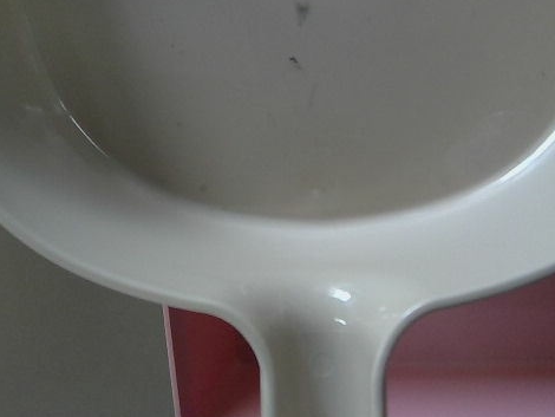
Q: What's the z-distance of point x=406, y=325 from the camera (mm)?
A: 137
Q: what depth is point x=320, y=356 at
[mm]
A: 136
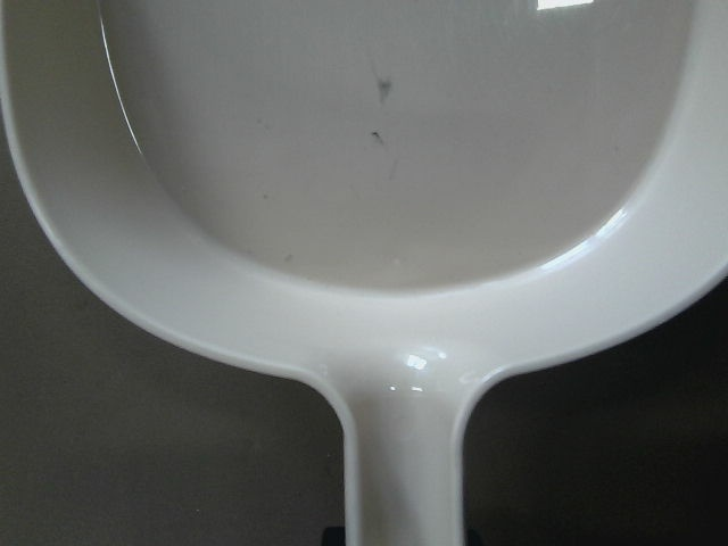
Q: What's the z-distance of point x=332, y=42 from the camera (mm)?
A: 176
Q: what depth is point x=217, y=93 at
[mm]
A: 181
